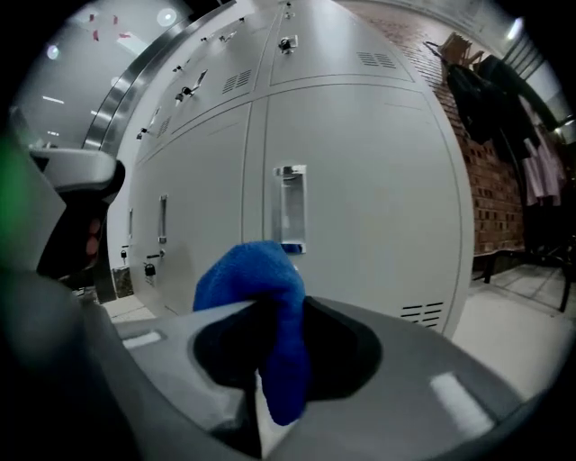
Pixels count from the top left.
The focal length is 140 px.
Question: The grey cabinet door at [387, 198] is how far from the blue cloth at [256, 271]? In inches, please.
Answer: ~5.9 inches

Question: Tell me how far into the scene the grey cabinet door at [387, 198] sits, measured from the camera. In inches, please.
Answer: ~5.1 inches

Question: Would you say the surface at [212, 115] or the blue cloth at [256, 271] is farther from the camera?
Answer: The surface at [212, 115]

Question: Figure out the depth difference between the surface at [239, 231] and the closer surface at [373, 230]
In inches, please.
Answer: ~1.7 inches

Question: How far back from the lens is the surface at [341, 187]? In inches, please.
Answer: ~5.7 inches

